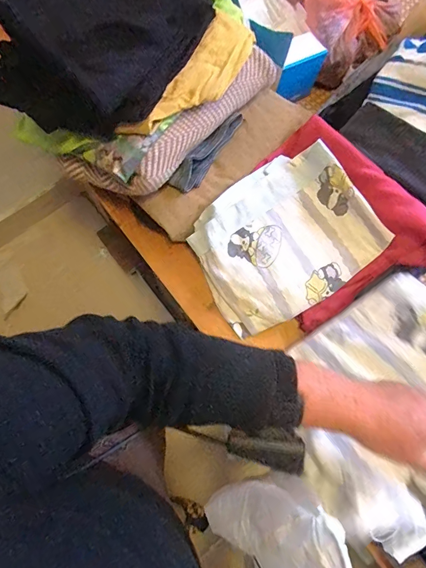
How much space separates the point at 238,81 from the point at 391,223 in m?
0.30

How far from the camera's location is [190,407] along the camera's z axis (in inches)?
14.06

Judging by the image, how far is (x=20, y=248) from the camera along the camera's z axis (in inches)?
55.00

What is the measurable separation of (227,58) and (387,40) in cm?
36.4

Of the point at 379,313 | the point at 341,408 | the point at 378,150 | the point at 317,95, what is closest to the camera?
the point at 341,408

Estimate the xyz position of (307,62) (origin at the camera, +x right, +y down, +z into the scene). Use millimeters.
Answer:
(162, -380, 640)

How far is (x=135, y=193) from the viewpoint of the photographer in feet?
1.81

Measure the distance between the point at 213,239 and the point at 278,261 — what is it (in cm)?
10.6

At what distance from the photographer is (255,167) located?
23.86 inches

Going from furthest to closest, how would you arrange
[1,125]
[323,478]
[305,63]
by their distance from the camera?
[1,125] > [305,63] > [323,478]

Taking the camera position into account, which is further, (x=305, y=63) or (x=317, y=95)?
(x=317, y=95)

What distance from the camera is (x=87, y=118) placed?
1.592 feet

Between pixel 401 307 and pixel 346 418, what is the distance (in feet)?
0.68

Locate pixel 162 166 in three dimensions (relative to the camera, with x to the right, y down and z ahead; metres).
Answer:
(-0.071, -0.165, 0.529)

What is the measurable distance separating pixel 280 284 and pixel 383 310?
0.477 ft

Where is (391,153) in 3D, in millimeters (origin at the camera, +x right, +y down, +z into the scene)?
(260, -189, 550)

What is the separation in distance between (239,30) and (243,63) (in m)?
0.04

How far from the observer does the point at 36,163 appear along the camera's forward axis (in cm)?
117.5

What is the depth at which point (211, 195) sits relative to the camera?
0.60 meters

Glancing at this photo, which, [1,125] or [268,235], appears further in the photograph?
[1,125]

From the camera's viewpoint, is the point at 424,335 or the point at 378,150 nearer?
the point at 424,335

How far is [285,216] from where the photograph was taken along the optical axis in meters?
0.59

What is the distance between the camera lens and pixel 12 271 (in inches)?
57.46
